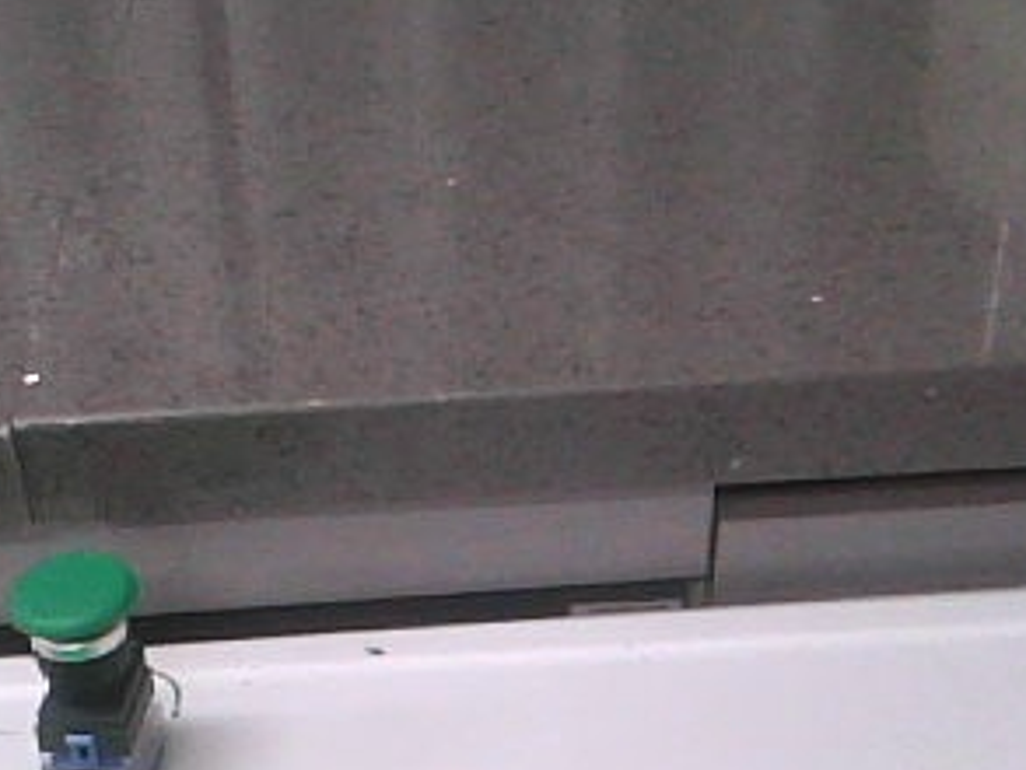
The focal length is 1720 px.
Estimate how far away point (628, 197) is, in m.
0.64
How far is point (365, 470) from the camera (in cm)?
54.7
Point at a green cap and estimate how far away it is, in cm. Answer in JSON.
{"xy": [68, 600], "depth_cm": 49.6}
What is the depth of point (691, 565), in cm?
58.8
